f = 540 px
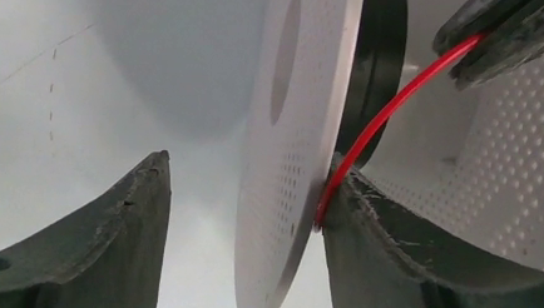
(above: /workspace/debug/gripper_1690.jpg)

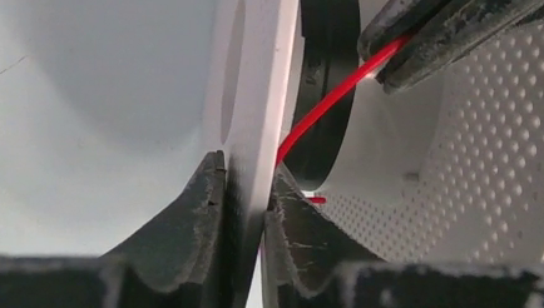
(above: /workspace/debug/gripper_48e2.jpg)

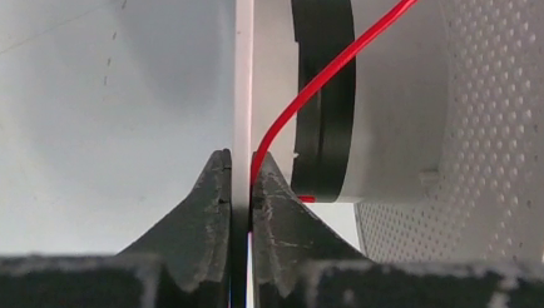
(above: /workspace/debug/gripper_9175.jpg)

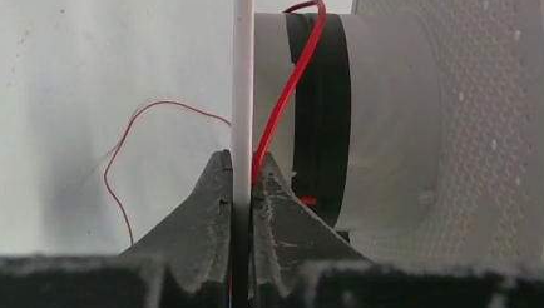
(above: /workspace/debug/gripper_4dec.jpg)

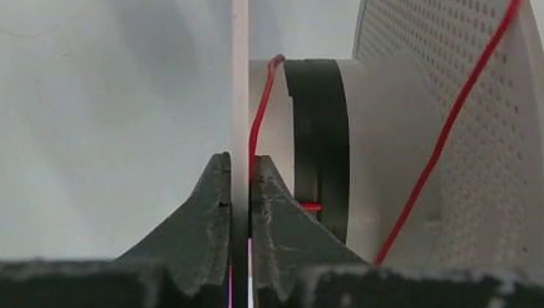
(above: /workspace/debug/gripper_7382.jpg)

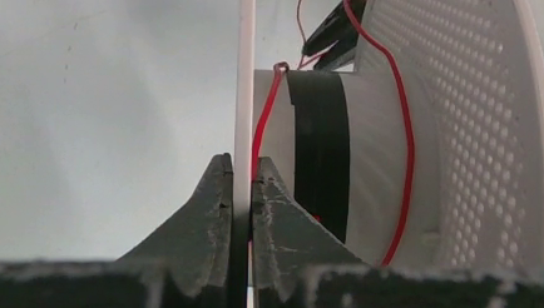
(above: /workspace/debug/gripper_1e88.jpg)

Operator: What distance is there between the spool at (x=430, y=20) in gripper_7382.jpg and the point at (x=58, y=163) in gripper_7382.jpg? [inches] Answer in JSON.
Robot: {"value_in": 11.7}
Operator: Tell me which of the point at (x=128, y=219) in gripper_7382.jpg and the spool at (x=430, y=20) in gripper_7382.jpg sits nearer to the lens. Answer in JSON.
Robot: {"value": "spool at (x=430, y=20) in gripper_7382.jpg"}
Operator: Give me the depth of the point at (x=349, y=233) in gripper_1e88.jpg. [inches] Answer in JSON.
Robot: {"value_in": 7.0}
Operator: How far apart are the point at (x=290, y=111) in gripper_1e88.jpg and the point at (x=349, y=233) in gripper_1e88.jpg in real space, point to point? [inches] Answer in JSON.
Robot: {"value_in": 1.7}
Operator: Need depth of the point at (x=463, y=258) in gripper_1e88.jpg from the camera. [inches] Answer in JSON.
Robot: {"value_in": 6.0}
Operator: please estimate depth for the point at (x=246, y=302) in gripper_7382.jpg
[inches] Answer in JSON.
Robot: {"value_in": 3.8}
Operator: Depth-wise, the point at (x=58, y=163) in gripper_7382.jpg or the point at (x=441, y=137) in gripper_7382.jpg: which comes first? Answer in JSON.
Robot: {"value": "point at (x=441, y=137) in gripper_7382.jpg"}
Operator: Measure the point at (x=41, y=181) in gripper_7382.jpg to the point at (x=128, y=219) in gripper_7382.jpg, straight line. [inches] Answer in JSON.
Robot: {"value_in": 2.7}
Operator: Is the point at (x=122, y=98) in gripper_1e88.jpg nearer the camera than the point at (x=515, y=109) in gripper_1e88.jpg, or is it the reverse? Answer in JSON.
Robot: {"value": "point at (x=515, y=109) in gripper_1e88.jpg"}
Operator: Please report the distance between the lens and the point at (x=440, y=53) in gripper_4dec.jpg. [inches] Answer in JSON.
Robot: {"value_in": 6.7}
